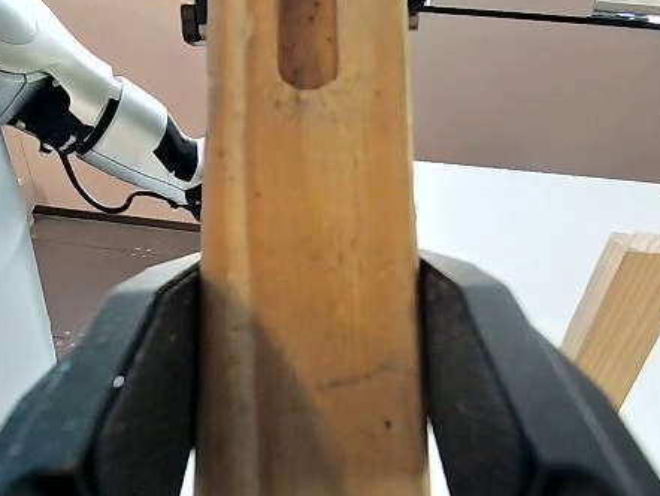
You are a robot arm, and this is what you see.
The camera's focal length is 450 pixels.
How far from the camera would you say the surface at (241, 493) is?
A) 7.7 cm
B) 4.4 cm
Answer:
A
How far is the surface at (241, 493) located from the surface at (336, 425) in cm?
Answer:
1.9 cm
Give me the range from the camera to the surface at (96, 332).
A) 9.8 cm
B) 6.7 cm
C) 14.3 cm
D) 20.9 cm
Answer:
B
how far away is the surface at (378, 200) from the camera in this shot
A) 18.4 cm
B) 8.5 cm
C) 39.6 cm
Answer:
B
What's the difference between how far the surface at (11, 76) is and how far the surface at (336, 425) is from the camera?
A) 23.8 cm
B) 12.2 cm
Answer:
A
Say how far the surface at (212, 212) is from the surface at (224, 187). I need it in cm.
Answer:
0.5 cm
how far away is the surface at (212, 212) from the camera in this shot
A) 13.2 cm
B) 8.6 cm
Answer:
B
